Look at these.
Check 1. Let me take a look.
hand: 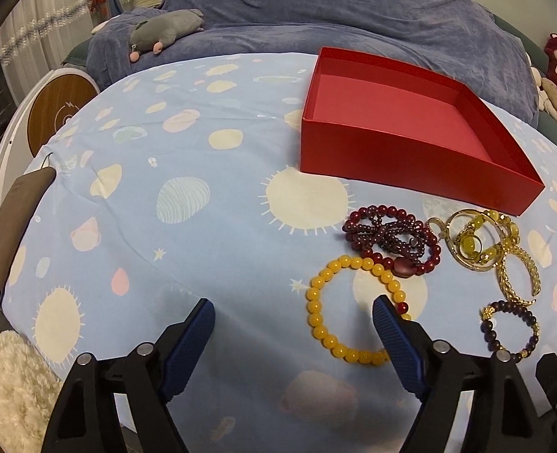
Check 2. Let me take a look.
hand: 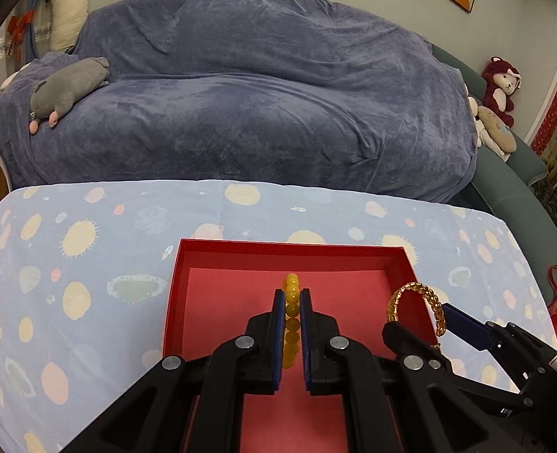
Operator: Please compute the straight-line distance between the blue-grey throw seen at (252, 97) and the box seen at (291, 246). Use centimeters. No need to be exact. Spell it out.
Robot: Sixty-six centimetres
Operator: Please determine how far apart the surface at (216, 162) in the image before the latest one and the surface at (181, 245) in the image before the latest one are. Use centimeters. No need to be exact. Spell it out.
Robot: Eight centimetres
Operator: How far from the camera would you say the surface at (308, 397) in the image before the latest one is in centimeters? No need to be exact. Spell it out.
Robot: Ten centimetres
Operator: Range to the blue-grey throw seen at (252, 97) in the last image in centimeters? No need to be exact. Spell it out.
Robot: Seventy-one centimetres
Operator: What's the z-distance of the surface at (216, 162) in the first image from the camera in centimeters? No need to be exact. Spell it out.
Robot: Twenty centimetres
